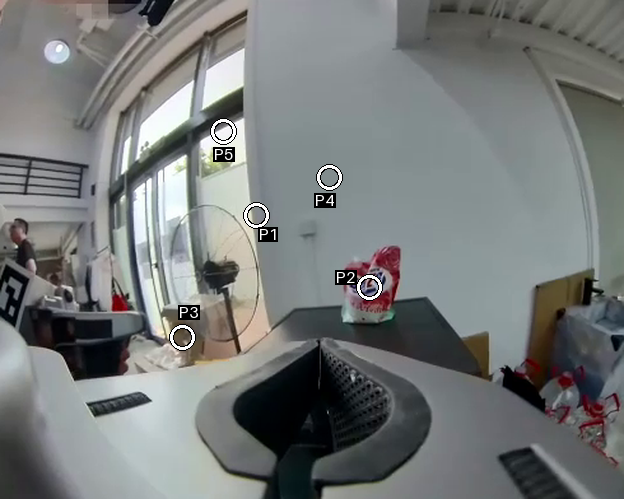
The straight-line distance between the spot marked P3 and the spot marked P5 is 1.93 meters.
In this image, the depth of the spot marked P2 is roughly 0.58 meters.
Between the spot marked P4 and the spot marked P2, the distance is 0.74 meters.
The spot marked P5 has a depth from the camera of 1.72 meters.
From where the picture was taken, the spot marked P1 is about 1.24 meters away.
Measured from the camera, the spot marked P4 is 1.08 meters away.
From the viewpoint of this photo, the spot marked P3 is 1.18 meters away.
